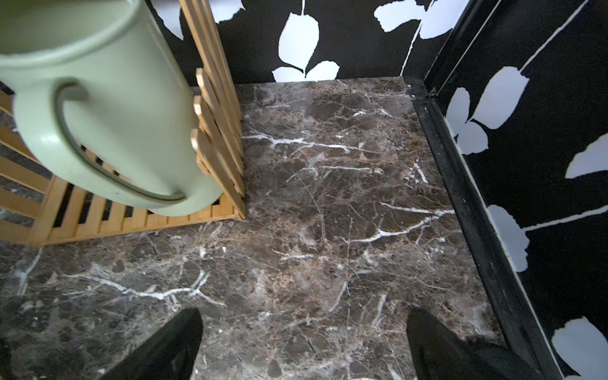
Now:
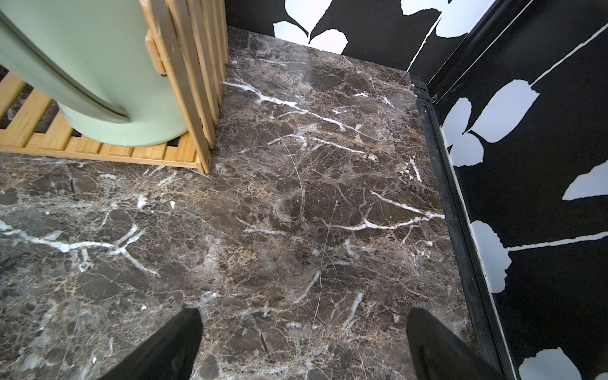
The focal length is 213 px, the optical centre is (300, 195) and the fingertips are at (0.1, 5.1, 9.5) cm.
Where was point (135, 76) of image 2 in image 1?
[186, 170]
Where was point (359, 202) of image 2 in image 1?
[371, 215]
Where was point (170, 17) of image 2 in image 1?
[206, 136]
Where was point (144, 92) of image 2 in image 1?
[193, 177]
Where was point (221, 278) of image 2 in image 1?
[270, 300]
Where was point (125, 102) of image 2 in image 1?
[181, 187]
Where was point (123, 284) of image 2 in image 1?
[203, 316]
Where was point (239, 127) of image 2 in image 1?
[261, 173]
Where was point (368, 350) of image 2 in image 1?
[396, 341]
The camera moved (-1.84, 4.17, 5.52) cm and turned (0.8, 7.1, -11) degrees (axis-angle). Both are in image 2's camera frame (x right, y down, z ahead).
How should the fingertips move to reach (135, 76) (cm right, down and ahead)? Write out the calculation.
Match in image 1: (186, 170)
Lens distortion: small, but non-square pixels can throw off triangulation
Depth ≈ 17.8 cm
Right of the camera ≈ -13.8 cm
Down from the camera ≈ -9.3 cm
Offset = (right, down, depth) - fingertips = (-13.8, -9.3, 17.8) - (0.1, 5.1, 9.5) = (-13.9, -14.4, 8.3) cm
Would closing now pinch that exact spot? no
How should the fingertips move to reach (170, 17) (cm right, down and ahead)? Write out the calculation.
Match in image 1: (206, 136)
Lens distortion: small
Corrected for the turn = (206, 136) rotated by (-0.8, -7.1, 11) degrees = (187, 115)
Shift in y = 115 - 17 = 98 px
Pixels from centre = 115 - 195 = -80 px
Depth = (focal length × move down - pixels from centre × move ahead) / shift = (213 × 4.17 - (-80) × 5.52) / 98 = (888.21 - (-441.6)) / 98 = 1329.81 / 98 = 13.6 cm
Right of the camera ≈ -8.3 cm
Down from the camera ≈ -10.6 cm
Offset = (right, down, depth) - fingertips = (-8.3, -10.6, 13.6) - (0.1, 5.1, 9.5) = (-8.4, -15.7, 4.1) cm
Would closing now pinch that exact spot? no
